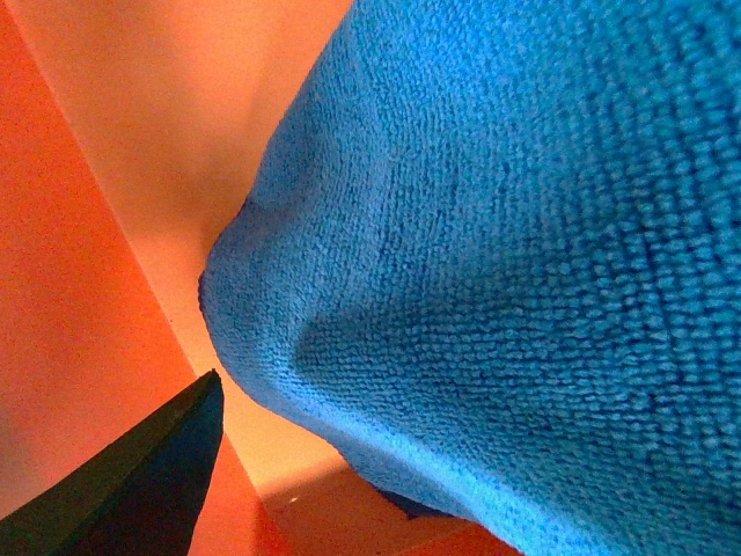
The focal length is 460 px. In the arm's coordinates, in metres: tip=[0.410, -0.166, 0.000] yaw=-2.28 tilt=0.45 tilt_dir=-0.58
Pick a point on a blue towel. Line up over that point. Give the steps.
Blue towel: at (508, 231)
Spot straight below the gripper: (406, 387)
Gap right in the image ≈ 0.014 m
Gap up in the image ≈ 0.033 m
Image right, in the arm's axes = (cos(yaw), sin(yaw)) = (cos(-2.28), sin(-2.28)) = (-0.651, -0.759)
Image up, in the arm's axes = (-sin(yaw), cos(yaw)) = (0.759, -0.651)
Move = gap right * image right + gap up * image up = 0.014 * (-0.651, -0.759) + 0.033 * (0.759, -0.651) = (0.016, -0.032) m
Target = tip + move = (0.410, -0.166) + (0.016, -0.032) = (0.426, -0.198) m
Length of the move = sqrt(0.016^2 + (-0.032)^2) = 0.036 m
Lined up to begin with (within 0.02 m)? 0.036 >= 0.02, so no
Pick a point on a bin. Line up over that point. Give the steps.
Bin: at (127, 152)
Spot straight below the gripper: (406, 387)
Gap right in the image ≈ -0.116 m
Gap up in the image ≈ 0.068 m
Image right, in the arm's axes = (cos(yaw), sin(yaw)) = (cos(-2.28), sin(-2.28)) = (-0.651, -0.759)
Image up, in the arm's axes = (-sin(yaw), cos(yaw)) = (0.759, -0.651)
Move = gap right * image right + gap up * image up = -0.116 * (-0.651, -0.759) + 0.068 * (0.759, -0.651) = (0.127, 0.044) m
Target = tip + move = (0.410, -0.166) + (0.127, 0.044) = (0.537, -0.122) m
Length of the move = sqrt(0.127^2 + 0.044^2) = 0.134 m
Lined up to begin with (within 0.02 m)? 0.134 >= 0.02, so no
